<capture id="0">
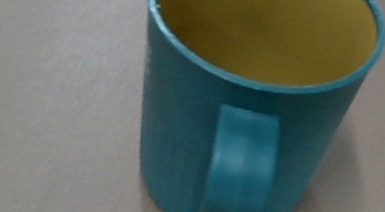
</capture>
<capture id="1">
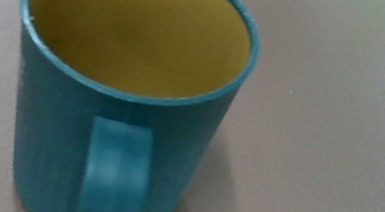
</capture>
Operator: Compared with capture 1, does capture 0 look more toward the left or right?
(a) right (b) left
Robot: (b)
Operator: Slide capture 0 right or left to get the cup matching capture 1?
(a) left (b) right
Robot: (a)
